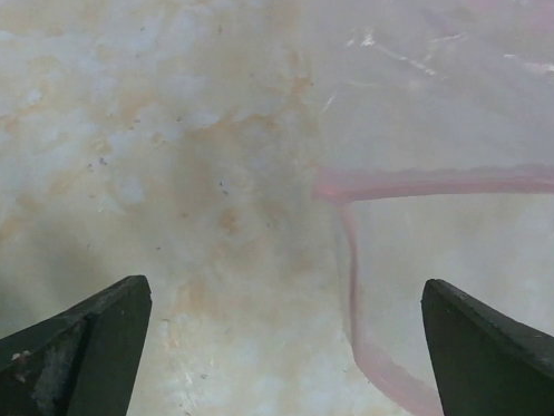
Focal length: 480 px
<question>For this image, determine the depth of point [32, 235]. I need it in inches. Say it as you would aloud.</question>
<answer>ten inches</answer>
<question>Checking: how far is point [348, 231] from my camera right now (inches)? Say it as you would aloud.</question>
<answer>twelve inches</answer>
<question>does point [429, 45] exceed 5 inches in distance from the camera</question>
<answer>yes</answer>
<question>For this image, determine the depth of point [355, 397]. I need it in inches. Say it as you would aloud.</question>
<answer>twelve inches</answer>
